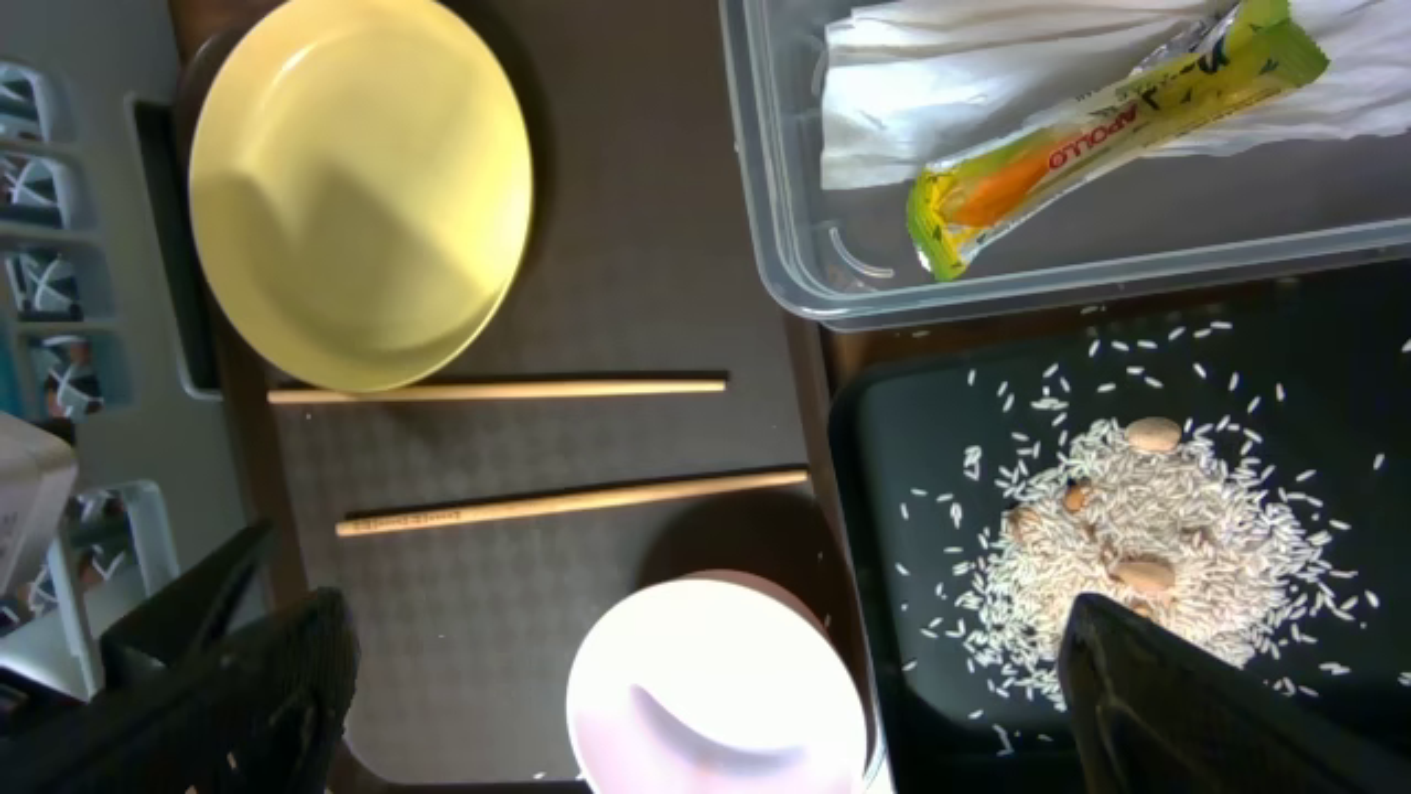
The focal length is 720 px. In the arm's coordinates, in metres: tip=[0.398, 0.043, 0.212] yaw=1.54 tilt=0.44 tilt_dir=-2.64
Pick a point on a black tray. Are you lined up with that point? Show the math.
Black tray: pixel (1315, 340)
Where the gripper would land: (818, 449)
Gap right in the image ≈ 0.181 m
Gap up in the image ≈ 0.046 m
Image right, in the arm's axes = (cos(yaw), sin(yaw)) = (cos(1.54), sin(1.54)) = (0.031, 1.000)
Image up, in the arm's axes = (-sin(yaw), cos(yaw)) = (-1.000, 0.031)
Move = gap right × image right + gap up × image up = 0.181 × (0.031, 1.000) + 0.046 × (-1.000, 0.031) = (-0.040, 0.182) m
Goal = tip + move = (0.398, 0.043) + (-0.040, 0.182) = (0.358, 0.225) m
Distance to move = √((-0.040)² + 0.182²) = 0.186 m
Lined up (within 0.02 m)? 0.186 ≥ 0.02, so no
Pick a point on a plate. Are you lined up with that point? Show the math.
Plate: pixel (364, 175)
Where the gripper would land: (818, 449)
Gap right in the image ≈ -0.218 m
Gap up in the image ≈ 0.126 m
Image right, in the arm's axes = (cos(yaw), sin(yaw)) = (cos(1.54), sin(1.54)) = (0.031, 1.000)
Image up, in the arm's axes = (-sin(yaw), cos(yaw)) = (-1.000, 0.031)
Move = gap right × image right + gap up × image up = -0.218 × (0.031, 1.000) + 0.126 × (-1.000, 0.031) = (-0.133, -0.214) m
Goal = tip + move = (0.398, 0.043) + (-0.133, -0.214) = (0.265, -0.171) m
Distance to move = √((-0.133)² + (-0.214)²) = 0.252 m
Lined up (within 0.02 m)? 0.252 ≥ 0.02, so no
